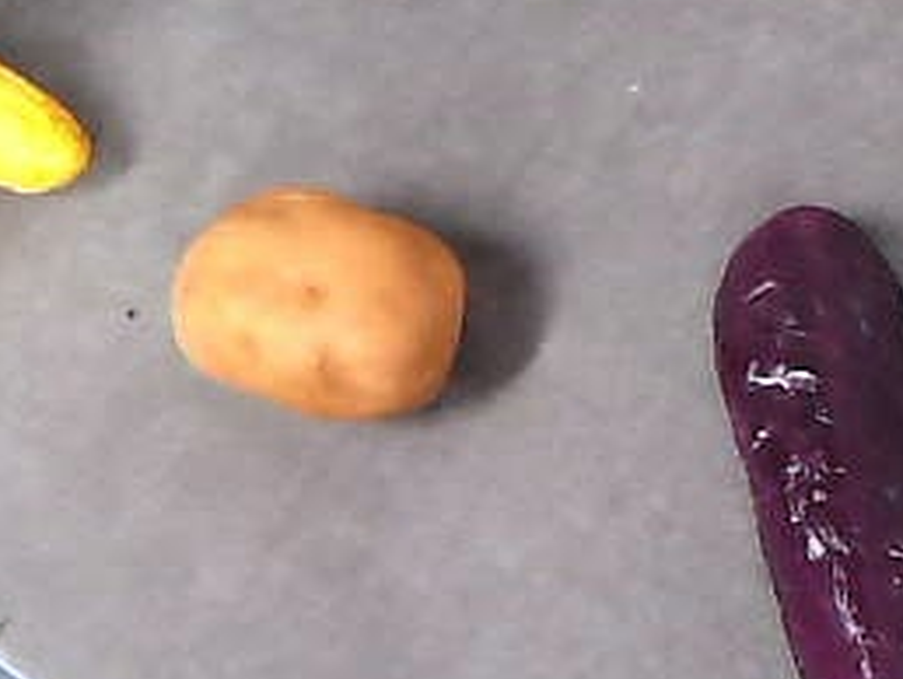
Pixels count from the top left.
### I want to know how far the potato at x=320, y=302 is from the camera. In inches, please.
Estimated at 17 in.

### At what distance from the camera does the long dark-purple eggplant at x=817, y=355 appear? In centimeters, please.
37 cm or so.

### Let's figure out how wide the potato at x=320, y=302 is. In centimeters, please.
6 cm wide.

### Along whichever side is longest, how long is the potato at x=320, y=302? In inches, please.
I make the potato at x=320, y=302 about 3 in.

